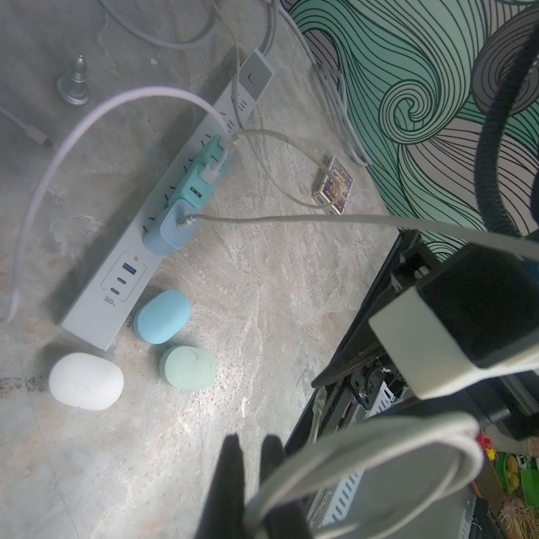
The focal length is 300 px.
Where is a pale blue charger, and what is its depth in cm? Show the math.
Pixel: (161, 319)
Endpoints: (149, 301), (176, 333)
Apparent span = sqrt((176 - 149)^2 + (333 - 301)^2) = 42 px
Physical span ≈ 4.0 cm
Depth = focal length * physical span / apparent span = 300 * 4.0 / 42 = 28.6 cm
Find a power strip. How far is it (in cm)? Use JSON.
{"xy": [96, 317], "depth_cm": 26.4}
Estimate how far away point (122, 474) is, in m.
0.285
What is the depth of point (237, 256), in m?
0.396
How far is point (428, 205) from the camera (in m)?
0.654
